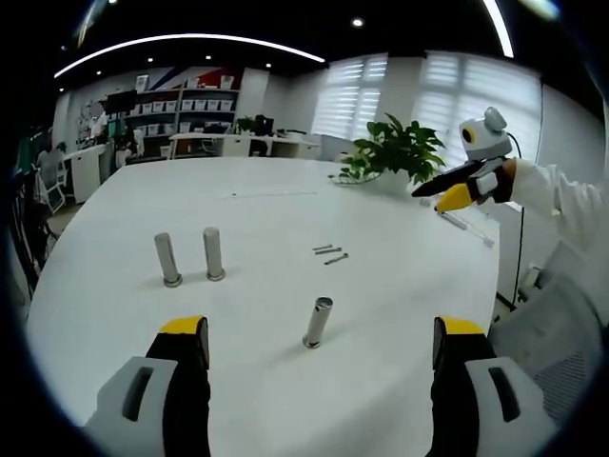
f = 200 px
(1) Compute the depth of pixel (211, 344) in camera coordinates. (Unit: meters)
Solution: 0.150 metres.
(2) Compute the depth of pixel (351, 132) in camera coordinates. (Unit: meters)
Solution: 3.090 metres.
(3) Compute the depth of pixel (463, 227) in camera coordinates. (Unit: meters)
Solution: 0.687 metres.
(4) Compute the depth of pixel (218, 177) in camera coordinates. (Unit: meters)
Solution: 0.592 metres.
